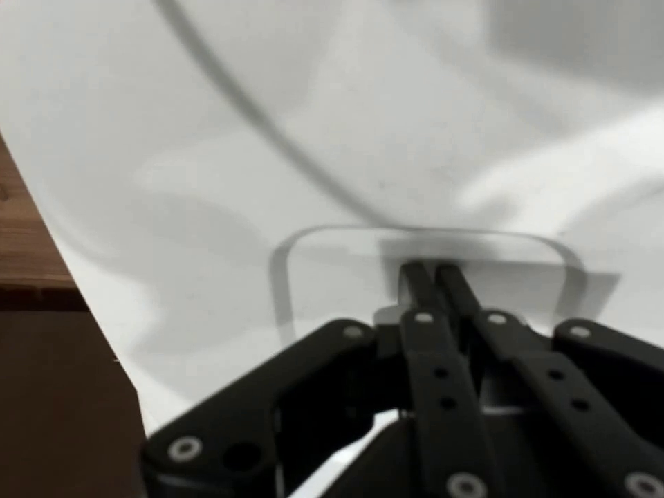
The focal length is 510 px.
Depth ordering question: the spot at (314,467) in front of the spot at (332,176) relative to the camera?
Yes.

From where this photo was taken, how far away is the spot at (436,56)?
13.2 centimetres.

How far does the camera sit from the spot at (265,403)?
9.5 centimetres.

Estimate the real-world distance between the spot at (591,246) and the spot at (332,176).
8.4 centimetres.

How much distance separates the camera from the spot at (520,311)?
17.3 centimetres.

Straight-line distance, the spot at (436,56) to the spot at (265,403)?
9.6 centimetres.

